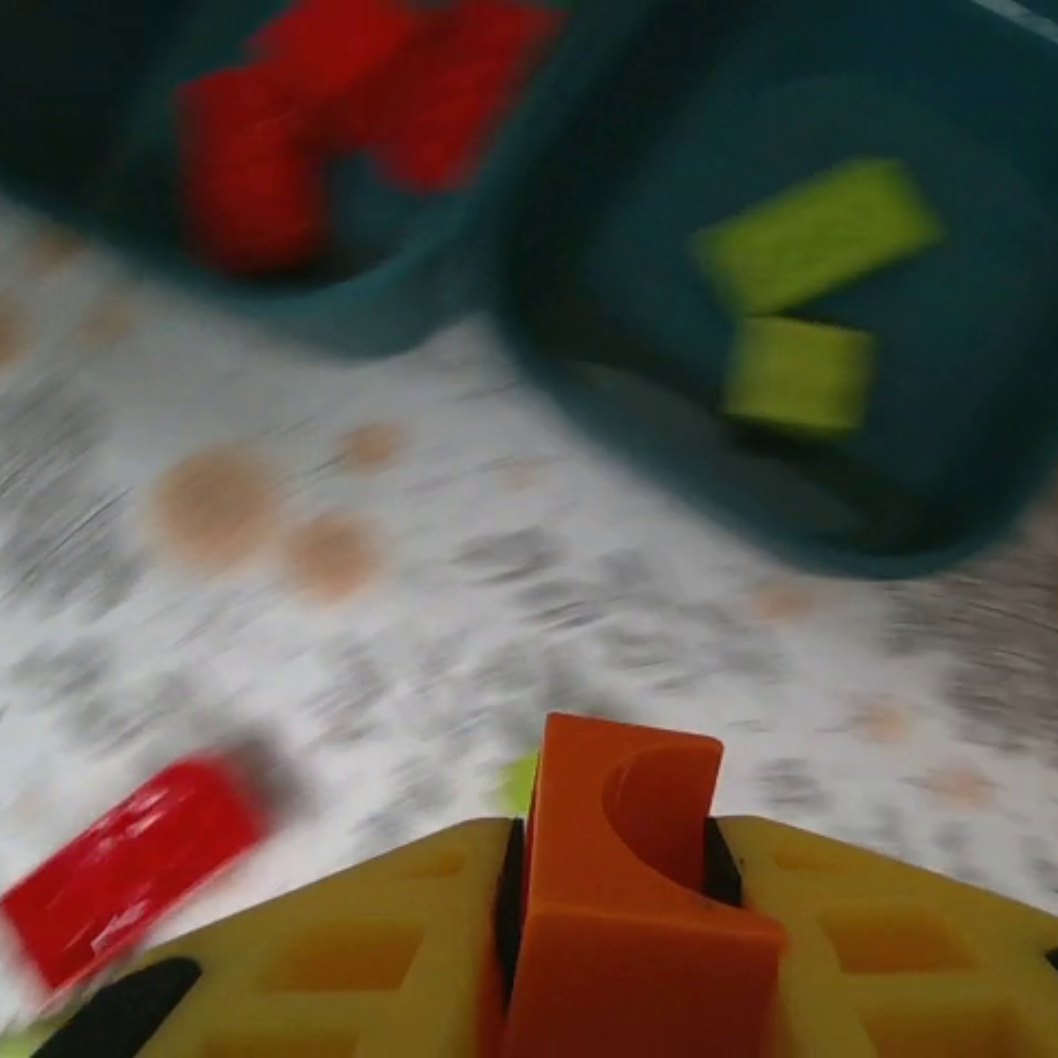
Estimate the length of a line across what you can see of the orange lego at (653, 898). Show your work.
True span ~ 1.7 cm
Endpoints: (526, 885), (739, 908)
Span in pixels = sqrt((739 - 526)**2 + (908 - 885)**2) = 214 px
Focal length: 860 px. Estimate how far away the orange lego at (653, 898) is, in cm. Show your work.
Depth = focal length * true span / span in pixels = 860 * 1.7 / 214 = 6.8 cm
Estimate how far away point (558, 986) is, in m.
0.07
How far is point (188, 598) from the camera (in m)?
0.27
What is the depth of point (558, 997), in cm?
6.6
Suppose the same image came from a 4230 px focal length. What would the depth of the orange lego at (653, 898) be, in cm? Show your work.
Depth = focal length * true span / span in pixels = 4230 * 1.7 / 214 = 33.6 cm
